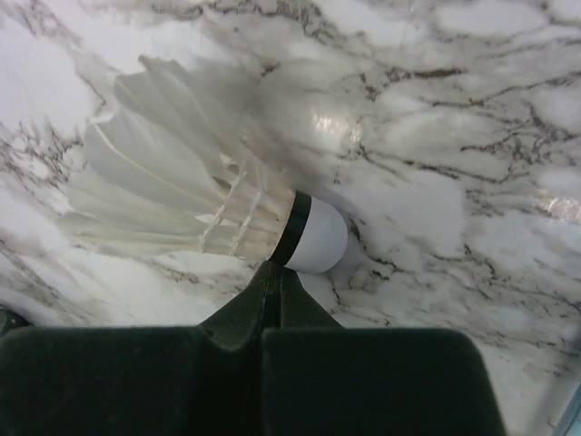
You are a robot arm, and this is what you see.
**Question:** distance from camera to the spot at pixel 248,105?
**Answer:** It's roughly 12.7 centimeters from the lens.

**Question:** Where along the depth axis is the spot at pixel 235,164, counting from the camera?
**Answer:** 11.3 centimeters.

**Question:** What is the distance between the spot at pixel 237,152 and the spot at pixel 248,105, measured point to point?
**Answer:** Looks like 2.3 centimeters.

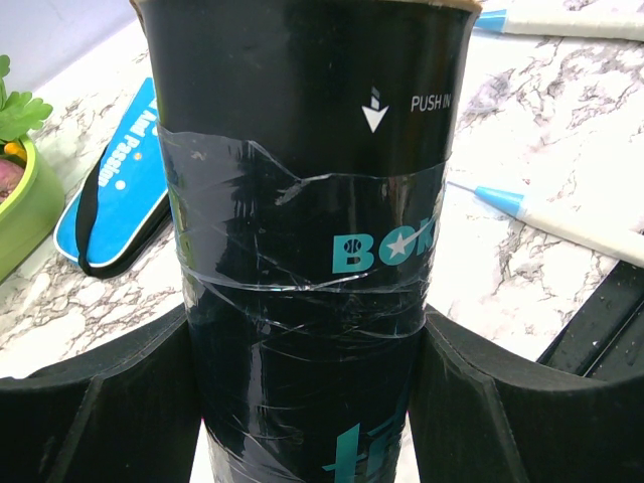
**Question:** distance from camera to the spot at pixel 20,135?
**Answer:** It's roughly 40.8 centimeters from the lens.

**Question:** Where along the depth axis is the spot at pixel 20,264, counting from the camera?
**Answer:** 45.1 centimeters.

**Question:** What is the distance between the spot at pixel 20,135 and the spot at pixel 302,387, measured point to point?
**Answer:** Looks like 47.3 centimeters.

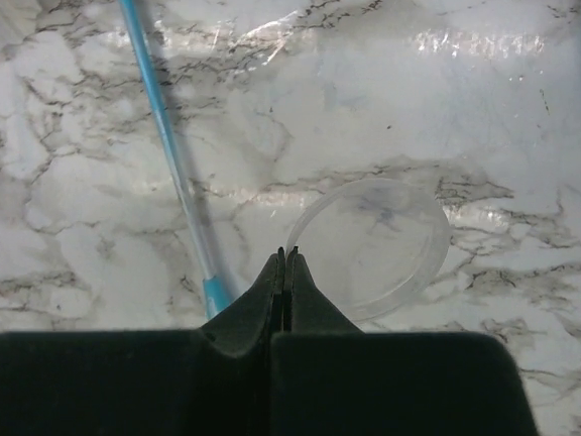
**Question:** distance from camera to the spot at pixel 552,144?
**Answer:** It's roughly 19.2 centimeters from the lens.

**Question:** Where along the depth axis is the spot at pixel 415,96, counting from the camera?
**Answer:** 19.8 centimeters.

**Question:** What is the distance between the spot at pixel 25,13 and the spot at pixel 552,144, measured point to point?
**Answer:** Looks like 29.2 centimeters.

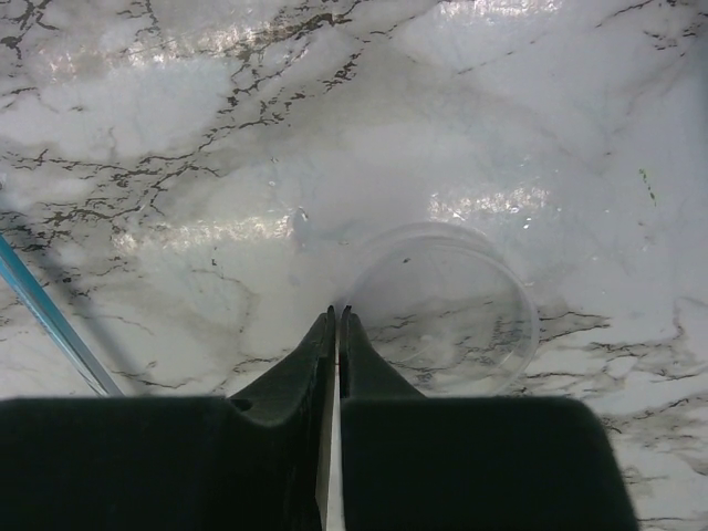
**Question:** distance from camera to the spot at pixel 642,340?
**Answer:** It's roughly 15.2 centimeters from the lens.

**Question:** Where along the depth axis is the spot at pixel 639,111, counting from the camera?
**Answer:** 12.0 centimeters.

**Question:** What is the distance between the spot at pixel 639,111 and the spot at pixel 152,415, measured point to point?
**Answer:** Looks like 13.9 centimeters.

